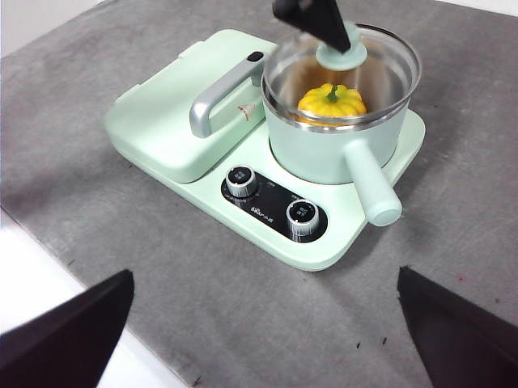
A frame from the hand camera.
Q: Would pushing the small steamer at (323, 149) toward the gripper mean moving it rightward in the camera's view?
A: No.
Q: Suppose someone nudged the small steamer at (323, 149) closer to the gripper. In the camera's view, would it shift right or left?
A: Left.
